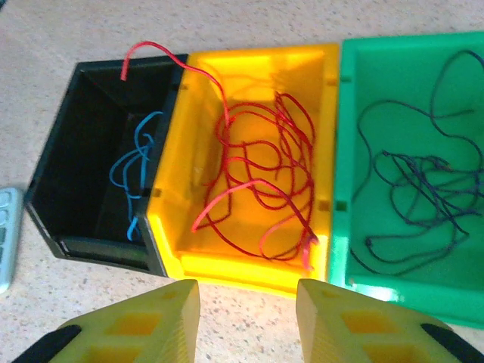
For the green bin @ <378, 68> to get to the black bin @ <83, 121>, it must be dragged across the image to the left.
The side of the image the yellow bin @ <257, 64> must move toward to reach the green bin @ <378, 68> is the right.
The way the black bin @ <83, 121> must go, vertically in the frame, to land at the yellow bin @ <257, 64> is up.
